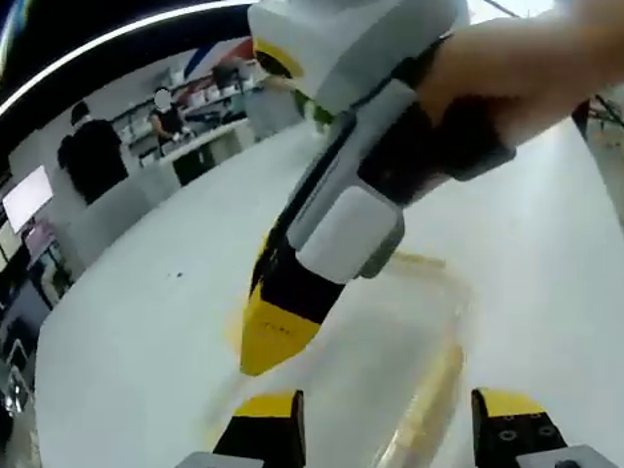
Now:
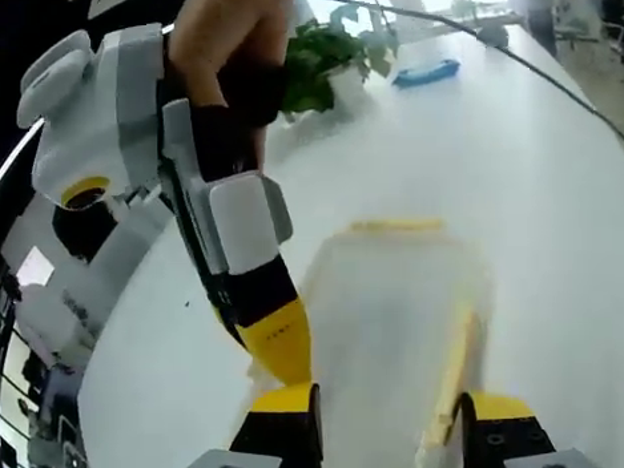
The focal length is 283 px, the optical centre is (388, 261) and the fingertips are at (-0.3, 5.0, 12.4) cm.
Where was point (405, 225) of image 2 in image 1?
[414, 258]
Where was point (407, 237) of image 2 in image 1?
[410, 268]
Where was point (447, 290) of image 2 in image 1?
[436, 322]
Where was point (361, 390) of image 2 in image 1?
[336, 393]
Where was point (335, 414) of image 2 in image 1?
[307, 411]
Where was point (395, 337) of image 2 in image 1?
[379, 351]
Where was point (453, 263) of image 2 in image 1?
[445, 300]
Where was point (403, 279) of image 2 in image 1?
[397, 303]
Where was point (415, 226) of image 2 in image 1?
[422, 261]
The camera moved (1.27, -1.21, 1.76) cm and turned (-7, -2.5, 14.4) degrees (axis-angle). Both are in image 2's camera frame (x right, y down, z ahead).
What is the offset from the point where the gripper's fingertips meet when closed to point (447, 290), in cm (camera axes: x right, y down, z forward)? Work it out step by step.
Same point in image 1: (436, 322)
Lens distortion: too large to triangulate
Depth ≈ 21.9 cm
Right of the camera = (x - centre x) × depth / focal length = (447 - 388) × 21.9 / 283 = 4.6 cm
Down from the camera = (y - centre y) × depth / focal length = (290 - 261) × 21.9 / 283 = 2.2 cm
From the fingertips = (right, down, depth) - fingertips = (4.6, 2.2, 21.9) - (-0.3, 5.0, 12.4) = (4.9, -2.8, 9.5) cm
Is that point where the fingertips would close? no
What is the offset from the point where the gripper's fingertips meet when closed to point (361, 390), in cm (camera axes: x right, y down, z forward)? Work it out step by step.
Same point in image 1: (336, 393)
Lens distortion: too large to triangulate
Depth ≈ 19.1 cm
Right of the camera ≈ -2.0 cm
Down from the camera ≈ 9.4 cm
From the fingertips = (right, down, depth) - fingertips = (-2.0, 9.4, 19.1) - (-0.3, 5.0, 12.4) = (-1.7, 4.4, 6.7) cm
Is that point where the fingertips would close? no
